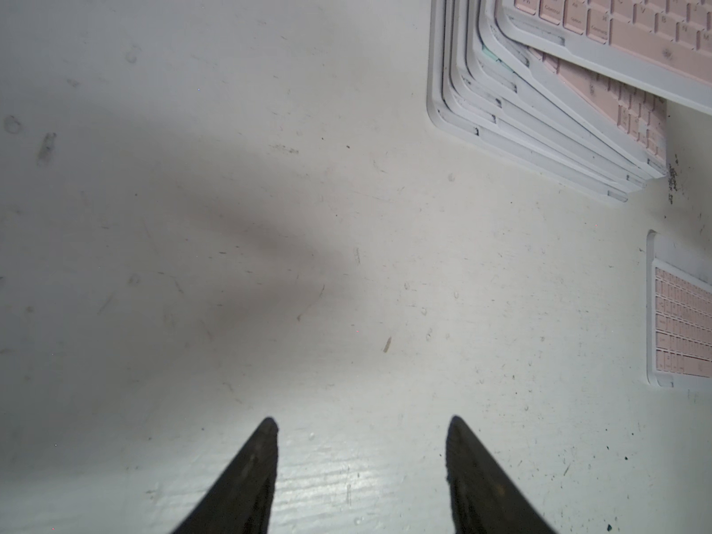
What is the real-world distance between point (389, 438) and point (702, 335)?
1.466 ft

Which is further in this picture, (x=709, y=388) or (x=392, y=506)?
(x=709, y=388)

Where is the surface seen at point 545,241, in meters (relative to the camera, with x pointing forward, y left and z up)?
(0.227, -0.146, 0.018)

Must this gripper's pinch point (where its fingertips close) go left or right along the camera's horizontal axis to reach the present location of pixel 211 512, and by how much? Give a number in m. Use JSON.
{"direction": "left", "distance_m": 0.031}

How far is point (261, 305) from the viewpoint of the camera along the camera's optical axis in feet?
0.415

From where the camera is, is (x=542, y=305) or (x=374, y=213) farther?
(x=542, y=305)

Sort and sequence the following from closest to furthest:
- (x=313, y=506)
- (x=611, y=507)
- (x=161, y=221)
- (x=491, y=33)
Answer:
(x=161, y=221)
(x=313, y=506)
(x=491, y=33)
(x=611, y=507)

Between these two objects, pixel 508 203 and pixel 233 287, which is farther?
pixel 508 203

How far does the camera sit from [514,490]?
0.067 m

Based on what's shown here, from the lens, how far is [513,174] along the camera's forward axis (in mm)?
214

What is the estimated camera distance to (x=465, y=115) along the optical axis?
18.1 cm

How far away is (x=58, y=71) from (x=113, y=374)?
9.8 centimetres

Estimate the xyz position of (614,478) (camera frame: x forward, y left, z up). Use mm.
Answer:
(253, -220, -169)

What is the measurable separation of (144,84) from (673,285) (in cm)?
48.8

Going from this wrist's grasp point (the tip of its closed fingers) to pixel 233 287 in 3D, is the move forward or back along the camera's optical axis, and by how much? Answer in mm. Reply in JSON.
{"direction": "forward", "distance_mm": 26}

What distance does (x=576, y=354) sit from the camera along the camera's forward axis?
0.782 ft

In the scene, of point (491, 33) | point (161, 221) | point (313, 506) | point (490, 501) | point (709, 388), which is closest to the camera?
point (490, 501)

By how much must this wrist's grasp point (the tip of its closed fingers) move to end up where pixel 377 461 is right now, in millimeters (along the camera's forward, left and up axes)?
(57, -9, -43)

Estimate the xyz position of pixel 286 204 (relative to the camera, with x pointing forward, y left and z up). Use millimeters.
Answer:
(133, 31, 26)

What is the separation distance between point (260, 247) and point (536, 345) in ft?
0.662

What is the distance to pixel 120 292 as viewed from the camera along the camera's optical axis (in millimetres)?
106

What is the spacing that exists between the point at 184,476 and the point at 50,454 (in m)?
0.041

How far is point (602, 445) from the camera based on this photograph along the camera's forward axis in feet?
0.815

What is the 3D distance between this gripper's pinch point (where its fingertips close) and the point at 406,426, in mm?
77

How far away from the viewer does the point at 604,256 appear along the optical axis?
0.268 metres

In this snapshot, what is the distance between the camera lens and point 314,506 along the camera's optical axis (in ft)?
0.449

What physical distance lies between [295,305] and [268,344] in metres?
0.019
